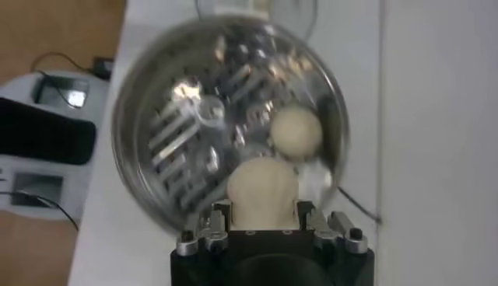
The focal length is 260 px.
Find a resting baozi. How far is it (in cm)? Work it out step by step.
Pixel: (295, 132)
Edges: (274, 118), (319, 147)
Size in pixels = sqrt((319 - 274)**2 + (147 - 118)**2) = 54 px
Physical size ~ 7.6 cm
Depth = focal length * physical size / size in pixels = 260 * 7.6 / 54 = 36.6 cm
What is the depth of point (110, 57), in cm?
126.6
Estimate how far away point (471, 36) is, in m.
0.606
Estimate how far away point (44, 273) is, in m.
1.080
